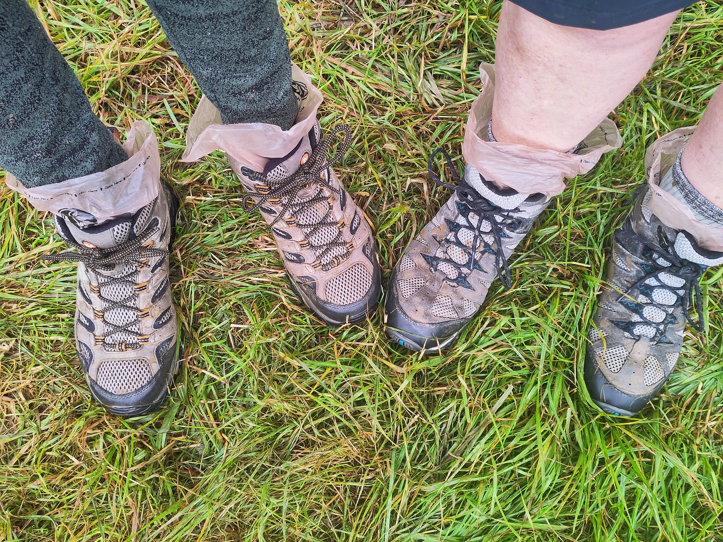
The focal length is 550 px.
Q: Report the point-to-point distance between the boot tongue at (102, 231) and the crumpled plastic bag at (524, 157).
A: 16.3 inches
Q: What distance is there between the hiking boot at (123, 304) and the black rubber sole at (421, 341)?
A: 13.3 inches
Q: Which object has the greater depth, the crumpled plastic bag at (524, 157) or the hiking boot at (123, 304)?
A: the hiking boot
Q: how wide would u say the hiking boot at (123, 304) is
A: 4.2 inches
